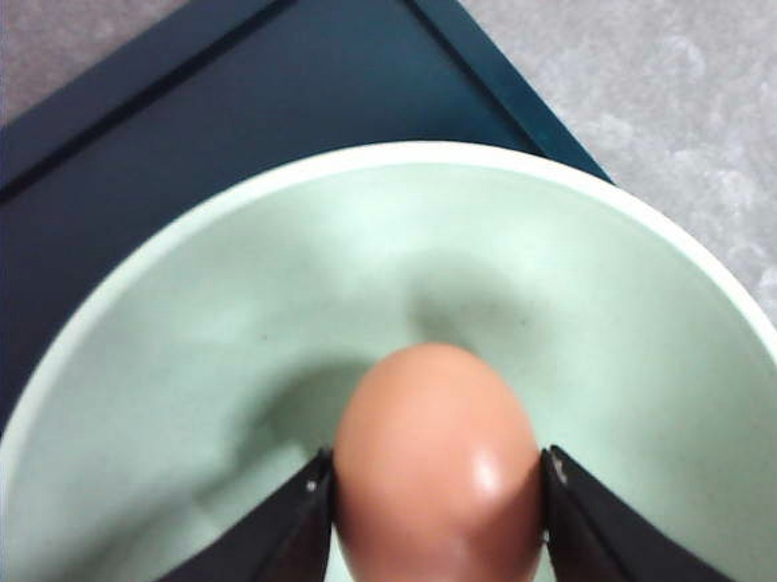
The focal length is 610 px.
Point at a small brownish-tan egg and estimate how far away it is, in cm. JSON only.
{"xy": [438, 482], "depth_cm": 10.7}
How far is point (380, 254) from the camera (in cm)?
12.5
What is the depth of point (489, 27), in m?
0.172
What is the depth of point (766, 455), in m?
0.112
